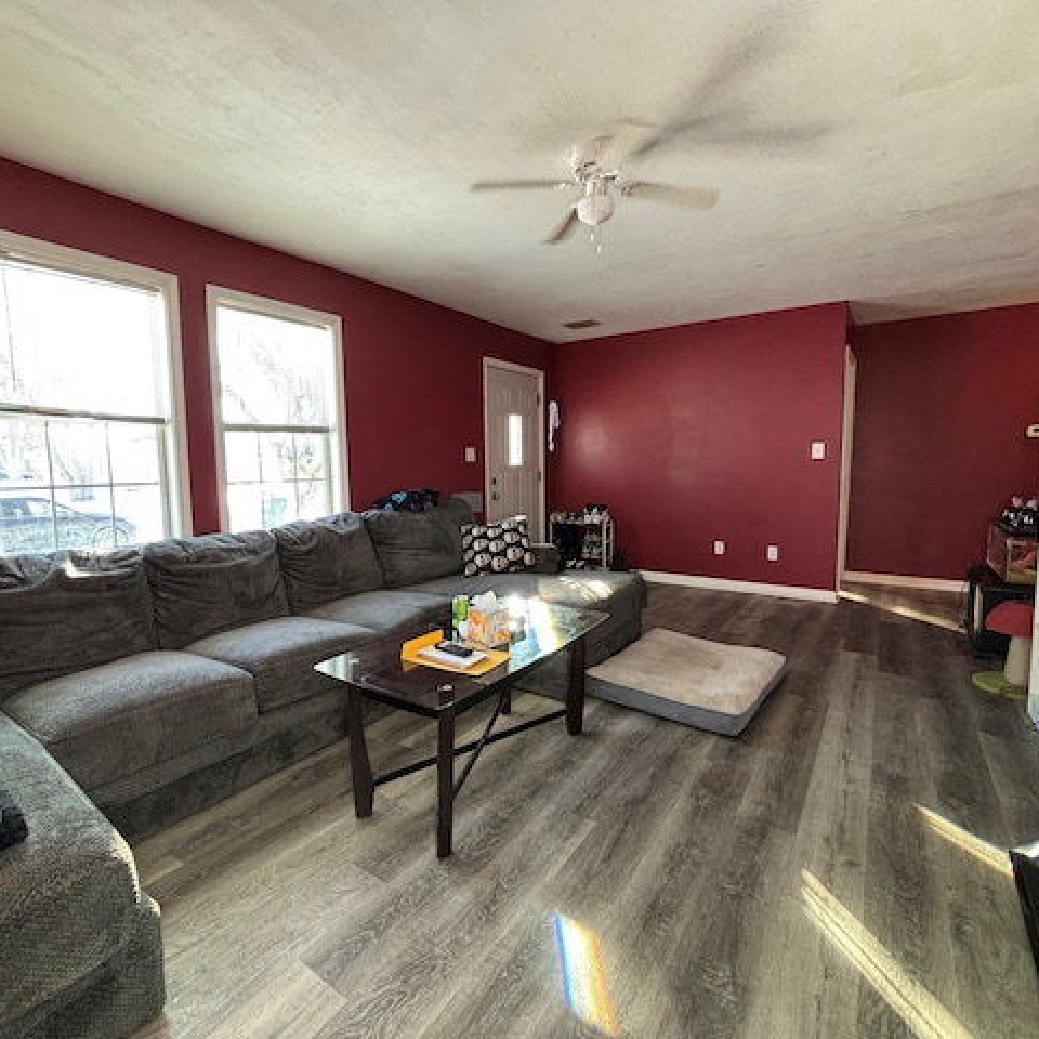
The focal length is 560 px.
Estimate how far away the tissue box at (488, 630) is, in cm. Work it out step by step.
Opposite edges: (467, 633), (509, 633)
Physical size: about 17.2 cm
Size in the image = 509 - 467 = 42 px
Distance from the camera = focal length * physical size / size in the image = 560 * 17.2 / 42 = 229.3 cm
